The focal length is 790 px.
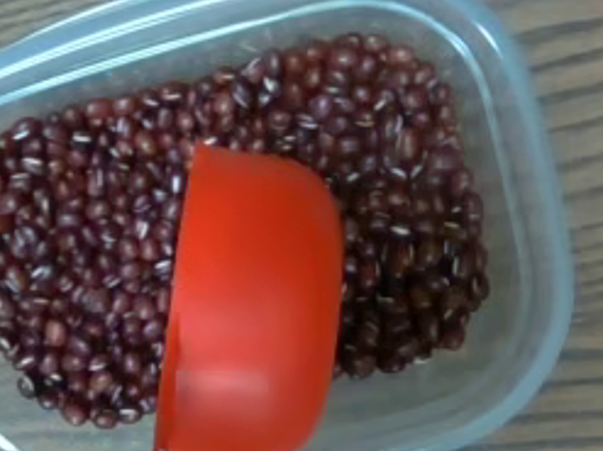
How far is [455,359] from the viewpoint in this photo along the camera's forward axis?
0.208m

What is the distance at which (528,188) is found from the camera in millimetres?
182

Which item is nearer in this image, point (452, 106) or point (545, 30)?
point (452, 106)

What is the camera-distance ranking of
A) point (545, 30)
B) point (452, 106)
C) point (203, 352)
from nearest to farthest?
point (203, 352) < point (452, 106) < point (545, 30)

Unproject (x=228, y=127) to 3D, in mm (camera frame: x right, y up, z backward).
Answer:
(-20, 26, -215)

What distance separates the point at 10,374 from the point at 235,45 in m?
0.107

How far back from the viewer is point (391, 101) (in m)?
0.209

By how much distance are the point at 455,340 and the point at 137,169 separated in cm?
9.5

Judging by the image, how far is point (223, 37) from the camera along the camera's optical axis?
7.51 inches

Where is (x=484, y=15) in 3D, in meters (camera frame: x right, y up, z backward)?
(0.037, 0.044, -0.175)

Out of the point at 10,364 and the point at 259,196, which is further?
the point at 10,364

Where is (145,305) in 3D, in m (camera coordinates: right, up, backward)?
(-0.043, -0.022, -0.215)

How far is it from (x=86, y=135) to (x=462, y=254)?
104mm

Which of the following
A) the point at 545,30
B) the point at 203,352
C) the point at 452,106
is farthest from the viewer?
the point at 545,30

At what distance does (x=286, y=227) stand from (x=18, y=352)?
11.0cm

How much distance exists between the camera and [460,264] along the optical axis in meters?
0.211

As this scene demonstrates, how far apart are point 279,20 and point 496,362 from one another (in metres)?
0.094

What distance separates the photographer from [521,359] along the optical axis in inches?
7.23

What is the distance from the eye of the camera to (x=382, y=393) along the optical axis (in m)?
0.216

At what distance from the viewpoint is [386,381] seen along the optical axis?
0.220 metres

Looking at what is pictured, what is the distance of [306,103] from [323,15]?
28 mm

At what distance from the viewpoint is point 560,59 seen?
24.8 centimetres

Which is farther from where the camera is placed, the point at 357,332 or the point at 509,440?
the point at 509,440
